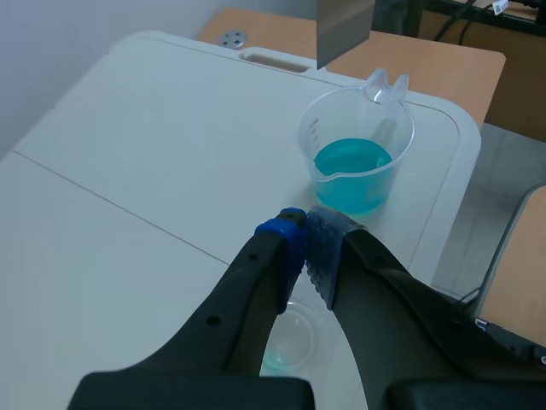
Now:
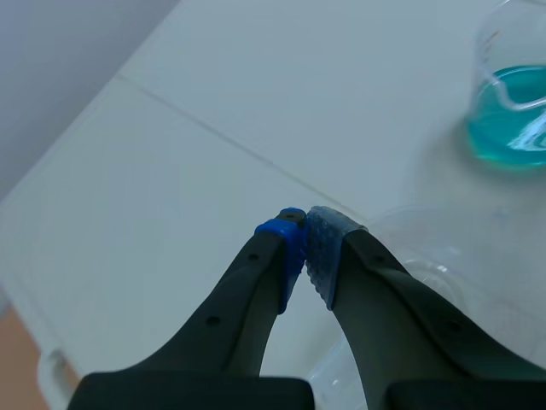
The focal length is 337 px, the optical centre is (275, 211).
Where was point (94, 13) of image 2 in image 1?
out of view
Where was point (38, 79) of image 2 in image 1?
out of view
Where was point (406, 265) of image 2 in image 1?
hidden
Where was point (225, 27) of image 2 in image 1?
[128, 102]
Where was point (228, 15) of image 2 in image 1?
[130, 92]
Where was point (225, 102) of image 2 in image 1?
[128, 169]
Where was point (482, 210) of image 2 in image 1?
hidden
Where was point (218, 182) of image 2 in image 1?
[122, 243]
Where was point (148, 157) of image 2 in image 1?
[54, 224]
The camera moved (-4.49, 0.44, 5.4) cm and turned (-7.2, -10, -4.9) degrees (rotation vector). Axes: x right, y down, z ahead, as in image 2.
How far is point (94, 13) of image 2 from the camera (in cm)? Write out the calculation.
In image 1: out of view, so can't triangulate
Depth by eye: about 52.0 cm
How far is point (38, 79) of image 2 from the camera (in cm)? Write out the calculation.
In image 1: out of view, so can't triangulate
Depth by eye: about 50.3 cm
